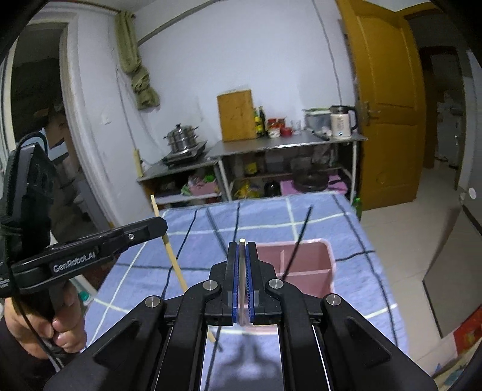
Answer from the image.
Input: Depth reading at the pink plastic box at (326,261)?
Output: 245 mm from the camera.
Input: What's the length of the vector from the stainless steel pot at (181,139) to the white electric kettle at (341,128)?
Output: My estimate is 1190 mm.
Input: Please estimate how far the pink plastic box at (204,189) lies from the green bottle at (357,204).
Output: approx 1229 mm
